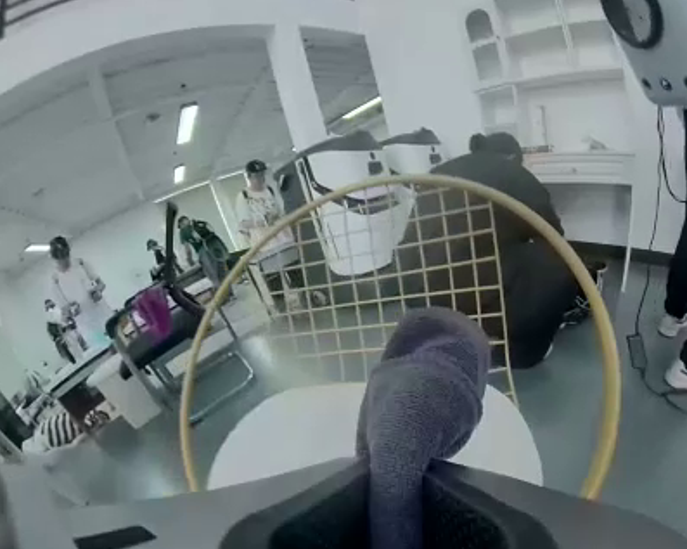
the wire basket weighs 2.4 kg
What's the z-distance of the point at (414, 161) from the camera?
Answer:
1890 mm
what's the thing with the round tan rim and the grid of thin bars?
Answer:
it looks like a wire basket.
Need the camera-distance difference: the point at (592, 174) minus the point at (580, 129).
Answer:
-241 mm
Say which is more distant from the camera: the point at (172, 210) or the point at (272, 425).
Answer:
The point at (172, 210)
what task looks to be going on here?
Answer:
the gripper seems to be moving a piece of cloth into or out of a basket.
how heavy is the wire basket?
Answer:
the wire basket weighs 2.4 kg.
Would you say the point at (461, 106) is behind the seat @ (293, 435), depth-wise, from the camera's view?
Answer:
Yes
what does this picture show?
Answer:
a wide-angle view from a gripper holding a greyish purple cloth in front of a round-rimmed wire basket, with several people and some white machines in a bright room behind it.
